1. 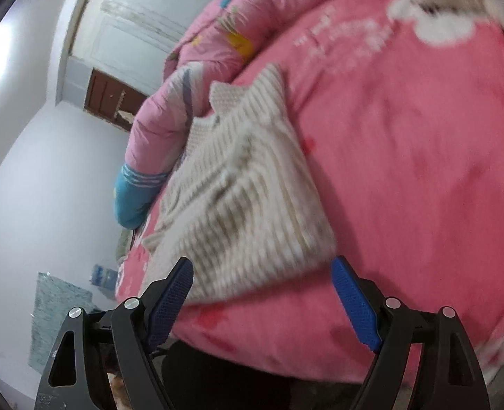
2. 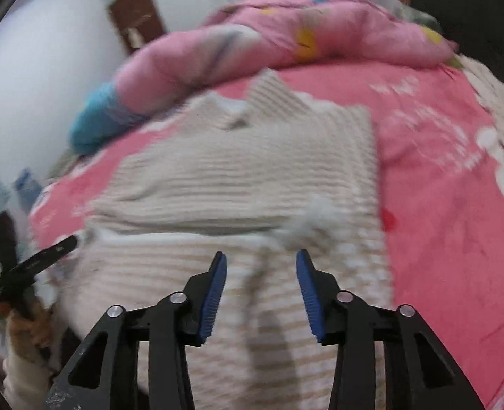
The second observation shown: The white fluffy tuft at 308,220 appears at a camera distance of 16.1 cm.
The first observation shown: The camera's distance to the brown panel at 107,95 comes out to 206.1 cm.
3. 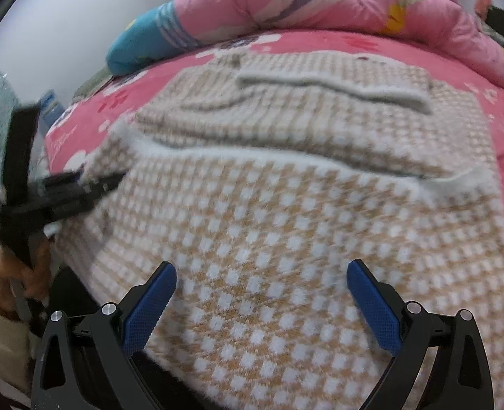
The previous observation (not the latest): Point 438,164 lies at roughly 18.1 cm from the camera.
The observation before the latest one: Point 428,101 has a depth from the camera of 27.0 cm.
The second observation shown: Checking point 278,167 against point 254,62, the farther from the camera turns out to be point 254,62.
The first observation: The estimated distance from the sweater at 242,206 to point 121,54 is 271.1 cm.
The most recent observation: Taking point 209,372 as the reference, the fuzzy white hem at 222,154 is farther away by 6.1 cm.
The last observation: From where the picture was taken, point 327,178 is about 11.1 cm away.
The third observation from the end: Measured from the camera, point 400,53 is 12.8 cm away.
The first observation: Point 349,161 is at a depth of 14.6 cm.
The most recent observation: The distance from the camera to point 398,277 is 8.7 cm.
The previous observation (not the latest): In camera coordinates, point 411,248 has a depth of 14.3 cm.
